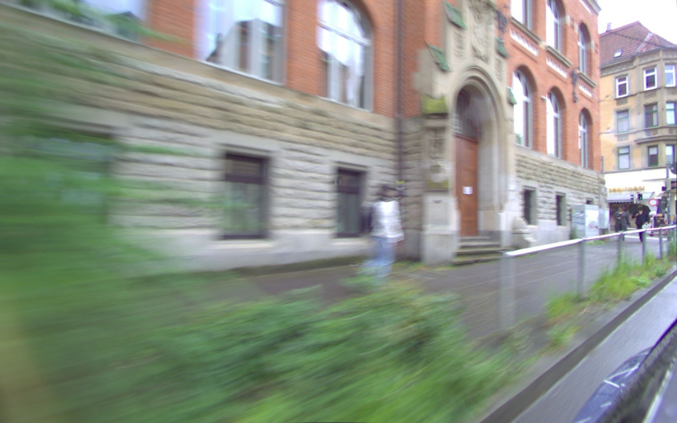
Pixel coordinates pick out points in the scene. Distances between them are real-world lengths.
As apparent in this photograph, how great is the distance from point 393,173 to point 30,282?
7623 mm

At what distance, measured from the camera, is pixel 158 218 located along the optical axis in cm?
582

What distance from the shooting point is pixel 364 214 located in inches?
226

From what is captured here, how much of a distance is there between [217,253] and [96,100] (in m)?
2.98

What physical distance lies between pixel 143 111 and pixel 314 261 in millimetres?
4242

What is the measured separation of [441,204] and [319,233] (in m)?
3.02

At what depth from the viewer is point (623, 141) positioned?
33.7 m

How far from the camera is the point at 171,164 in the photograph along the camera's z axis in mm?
5963

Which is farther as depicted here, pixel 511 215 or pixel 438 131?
pixel 511 215

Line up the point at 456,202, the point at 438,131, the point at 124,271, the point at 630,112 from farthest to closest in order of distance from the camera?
1. the point at 630,112
2. the point at 456,202
3. the point at 438,131
4. the point at 124,271

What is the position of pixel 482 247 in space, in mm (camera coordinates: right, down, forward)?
(4223, 1101, 9923)

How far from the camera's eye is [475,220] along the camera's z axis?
37.0ft

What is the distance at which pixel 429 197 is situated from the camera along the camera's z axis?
331 inches

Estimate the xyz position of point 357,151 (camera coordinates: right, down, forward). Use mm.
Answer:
(568, -1325, 8627)

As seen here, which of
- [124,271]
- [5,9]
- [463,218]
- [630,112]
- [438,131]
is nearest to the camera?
[5,9]

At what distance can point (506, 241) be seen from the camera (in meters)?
11.0

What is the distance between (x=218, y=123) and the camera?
21.2 ft

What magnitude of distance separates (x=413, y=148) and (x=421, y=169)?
61 centimetres

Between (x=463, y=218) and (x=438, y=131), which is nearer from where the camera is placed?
(x=438, y=131)

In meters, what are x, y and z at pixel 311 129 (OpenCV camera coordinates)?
(-0.51, -1.67, 7.79)

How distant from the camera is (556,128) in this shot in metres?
15.1

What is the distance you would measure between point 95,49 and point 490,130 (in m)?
11.6
